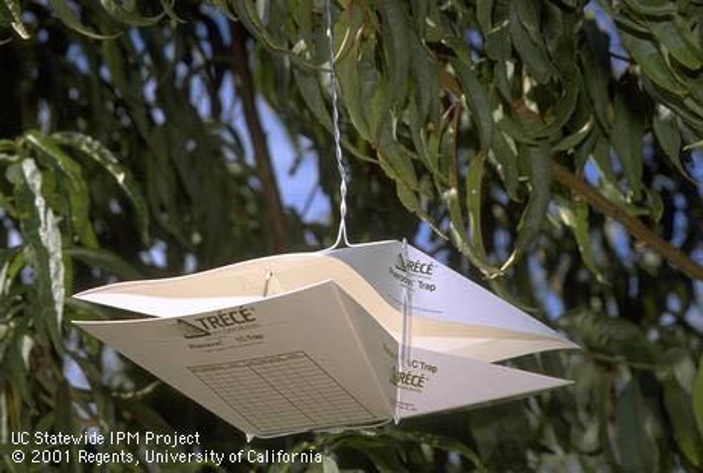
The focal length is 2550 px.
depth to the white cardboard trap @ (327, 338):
56.4 inches
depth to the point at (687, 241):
92.4 inches
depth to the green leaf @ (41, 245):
76.0 inches
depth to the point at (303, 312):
55.3 inches
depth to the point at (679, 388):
76.0 inches
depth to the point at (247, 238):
102.0 inches
